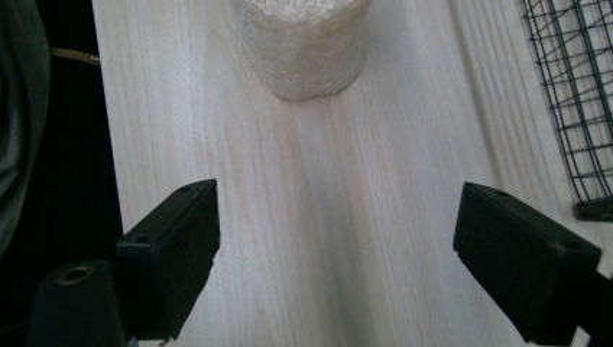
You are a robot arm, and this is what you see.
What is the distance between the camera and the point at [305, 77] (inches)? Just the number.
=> 5.8
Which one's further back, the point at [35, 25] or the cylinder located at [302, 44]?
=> point at [35, 25]
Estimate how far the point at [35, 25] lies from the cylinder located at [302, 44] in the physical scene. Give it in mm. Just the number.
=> 304
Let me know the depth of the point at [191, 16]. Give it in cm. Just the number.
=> 18.6
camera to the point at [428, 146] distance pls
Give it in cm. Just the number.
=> 17.1
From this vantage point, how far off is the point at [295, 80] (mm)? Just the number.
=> 150
